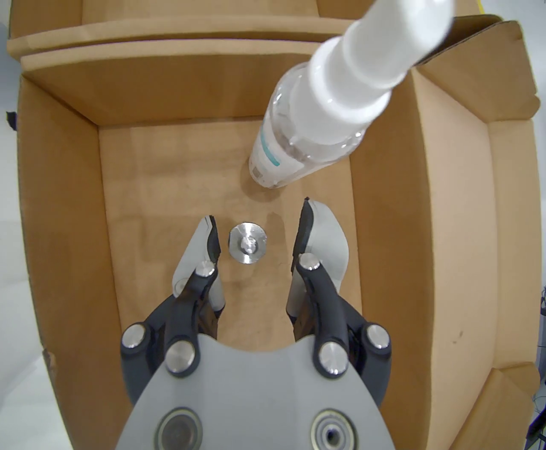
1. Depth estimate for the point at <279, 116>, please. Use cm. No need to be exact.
approximately 8 cm
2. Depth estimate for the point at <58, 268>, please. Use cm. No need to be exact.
approximately 11 cm
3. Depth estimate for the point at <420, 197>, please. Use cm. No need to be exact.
approximately 12 cm
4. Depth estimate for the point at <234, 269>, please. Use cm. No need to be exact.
approximately 17 cm
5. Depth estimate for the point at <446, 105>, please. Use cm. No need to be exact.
approximately 14 cm
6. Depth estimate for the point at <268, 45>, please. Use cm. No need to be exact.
approximately 10 cm
